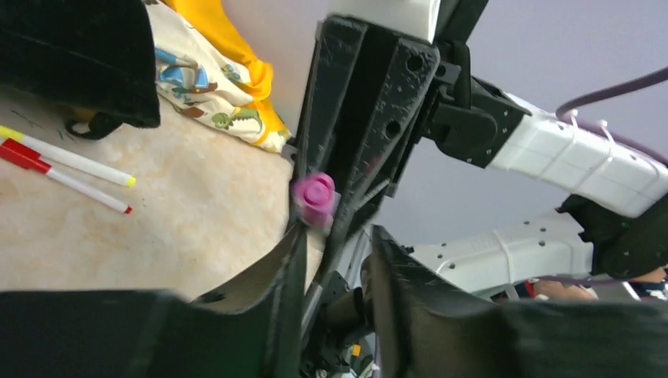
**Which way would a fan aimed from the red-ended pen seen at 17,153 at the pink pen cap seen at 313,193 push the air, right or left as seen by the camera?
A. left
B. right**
B

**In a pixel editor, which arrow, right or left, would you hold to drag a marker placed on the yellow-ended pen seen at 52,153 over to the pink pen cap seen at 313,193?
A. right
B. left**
A

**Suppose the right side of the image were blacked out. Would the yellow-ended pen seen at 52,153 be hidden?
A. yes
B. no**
B

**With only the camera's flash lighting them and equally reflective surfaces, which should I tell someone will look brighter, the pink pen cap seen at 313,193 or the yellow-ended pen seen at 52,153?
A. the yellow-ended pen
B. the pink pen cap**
B

